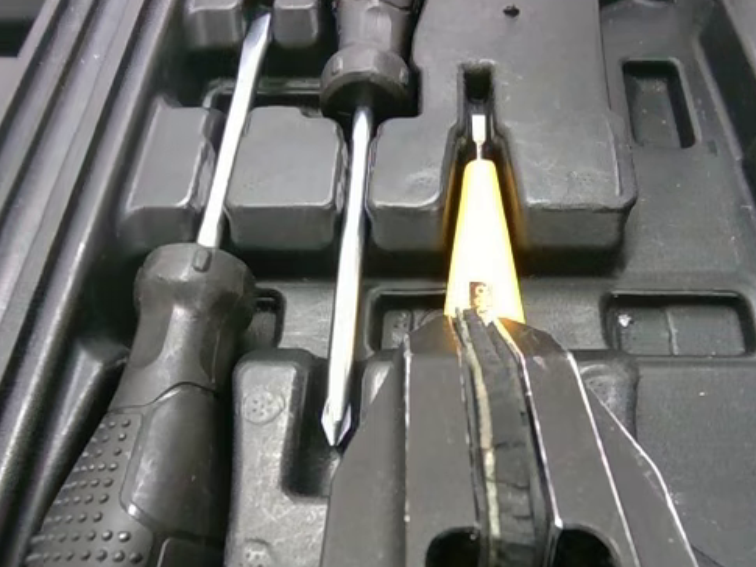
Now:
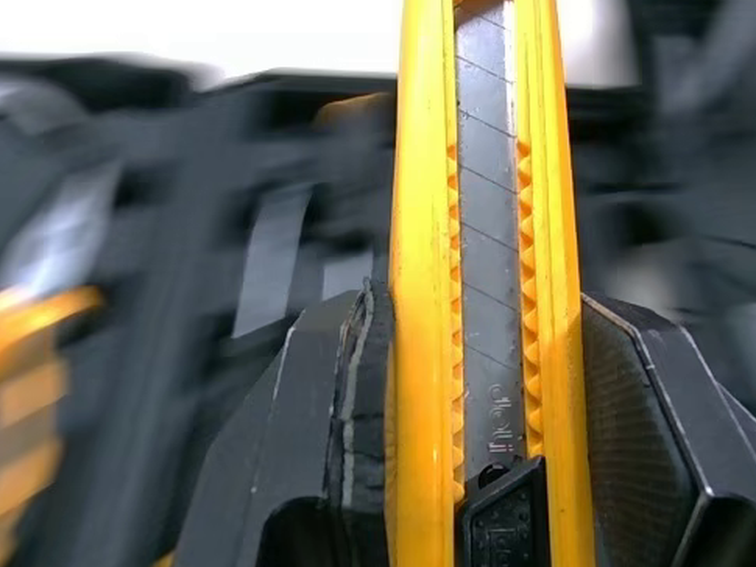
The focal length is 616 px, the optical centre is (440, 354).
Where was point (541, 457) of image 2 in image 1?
moved
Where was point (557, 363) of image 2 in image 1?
moved
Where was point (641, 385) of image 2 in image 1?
on the gripper
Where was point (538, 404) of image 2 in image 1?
moved
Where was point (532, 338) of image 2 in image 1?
moved
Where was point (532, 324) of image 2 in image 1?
moved
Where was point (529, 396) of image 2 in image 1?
moved
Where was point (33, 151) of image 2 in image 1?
out of view
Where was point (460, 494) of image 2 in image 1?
moved
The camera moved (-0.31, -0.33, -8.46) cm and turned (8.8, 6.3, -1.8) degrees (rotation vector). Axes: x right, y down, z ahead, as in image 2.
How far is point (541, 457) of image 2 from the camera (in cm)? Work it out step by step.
Same point in image 1: it moved, so can't triangulate
Estimated depth ≈ 8.3 cm
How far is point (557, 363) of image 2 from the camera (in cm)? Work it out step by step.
Same point in image 1: it moved, so can't triangulate
Estimated depth ≈ 8.6 cm
